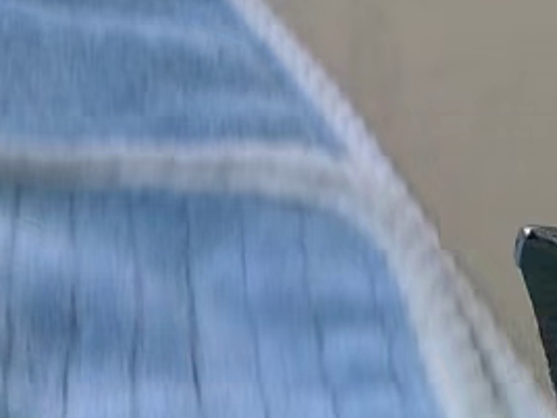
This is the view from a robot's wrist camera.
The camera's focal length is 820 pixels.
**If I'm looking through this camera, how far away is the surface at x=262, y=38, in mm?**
234 mm

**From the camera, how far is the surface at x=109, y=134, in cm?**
20.5 cm

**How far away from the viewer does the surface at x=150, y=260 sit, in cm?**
18.4 cm

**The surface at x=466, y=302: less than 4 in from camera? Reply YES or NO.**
NO

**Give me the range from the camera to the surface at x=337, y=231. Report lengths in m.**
0.194 m

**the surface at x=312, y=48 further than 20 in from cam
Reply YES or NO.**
NO

